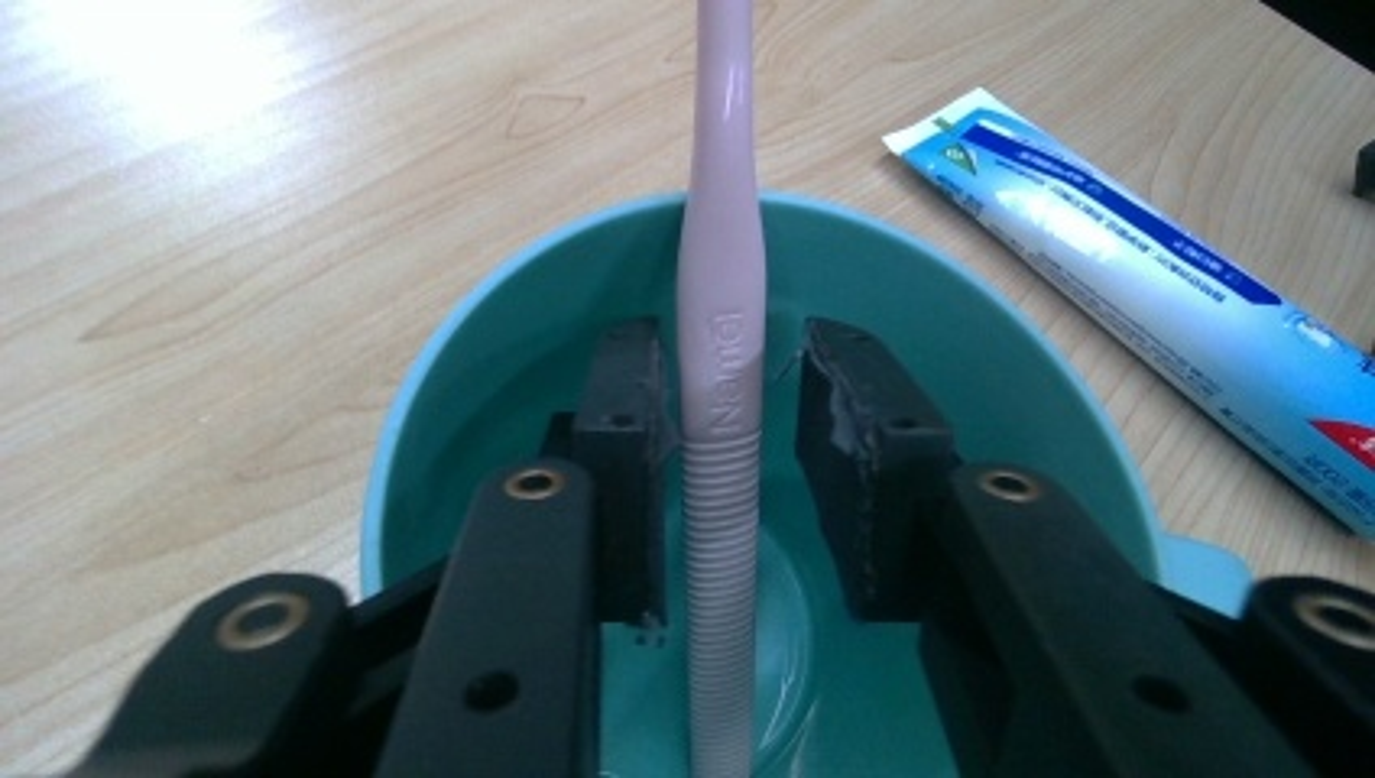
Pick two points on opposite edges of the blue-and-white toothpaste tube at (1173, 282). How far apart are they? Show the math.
Physical size ≈ 3.8 cm
Endpoints: (1122, 346), (1206, 243)
Size in pixels = √((1206 − 1122)² + (346 − 243)²) = 133 px
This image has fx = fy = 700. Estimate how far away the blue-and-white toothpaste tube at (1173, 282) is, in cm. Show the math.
Depth = focal length × physical size / size in pixels = 700 × 3.8 / 133 = 20.0 cm
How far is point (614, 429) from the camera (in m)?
0.07
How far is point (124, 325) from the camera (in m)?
0.17
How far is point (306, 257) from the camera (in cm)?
18.9
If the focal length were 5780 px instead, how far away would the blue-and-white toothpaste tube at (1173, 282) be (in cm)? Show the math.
Depth = focal length × physical size / size in pixels = 5780 × 3.8 / 133 = 165.1 cm
